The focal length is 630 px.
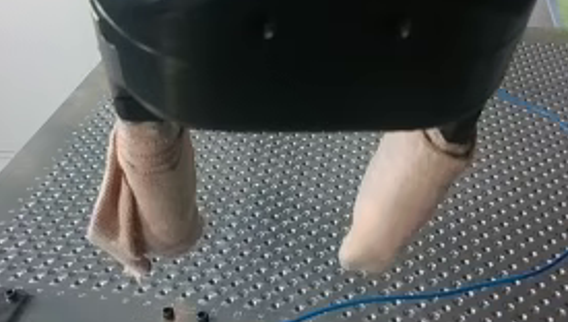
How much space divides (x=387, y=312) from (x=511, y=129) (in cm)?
34.9

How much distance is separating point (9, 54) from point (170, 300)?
4.813 ft

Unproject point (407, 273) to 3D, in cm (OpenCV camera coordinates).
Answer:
(11.0, 10.0, 56.3)

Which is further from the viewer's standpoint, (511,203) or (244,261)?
(511,203)

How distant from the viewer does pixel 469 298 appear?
1.768 ft

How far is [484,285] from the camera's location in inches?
21.05

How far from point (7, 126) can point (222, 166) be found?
142.7 centimetres

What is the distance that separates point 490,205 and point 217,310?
0.30 m

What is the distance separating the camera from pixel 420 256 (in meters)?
0.58

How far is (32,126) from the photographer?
1.89m

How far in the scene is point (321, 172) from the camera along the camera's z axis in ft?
2.29

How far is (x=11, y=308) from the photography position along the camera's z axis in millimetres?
518

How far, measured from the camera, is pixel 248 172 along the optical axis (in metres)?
0.70

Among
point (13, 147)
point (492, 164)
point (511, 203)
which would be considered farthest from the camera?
point (13, 147)

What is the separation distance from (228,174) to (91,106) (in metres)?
0.25

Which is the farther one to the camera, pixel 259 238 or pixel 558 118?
pixel 558 118

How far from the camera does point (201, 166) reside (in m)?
0.71

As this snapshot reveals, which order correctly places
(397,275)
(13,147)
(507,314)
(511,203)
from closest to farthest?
(507,314) → (397,275) → (511,203) → (13,147)

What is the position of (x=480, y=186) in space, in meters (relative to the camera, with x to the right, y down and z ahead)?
(0.205, 0.028, 0.673)

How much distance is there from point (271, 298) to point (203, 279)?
65 millimetres

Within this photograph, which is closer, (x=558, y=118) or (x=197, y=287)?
(x=197, y=287)

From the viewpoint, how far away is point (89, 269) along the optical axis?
0.57m

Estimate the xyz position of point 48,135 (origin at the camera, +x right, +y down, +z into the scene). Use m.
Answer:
(-0.292, -0.032, 0.765)
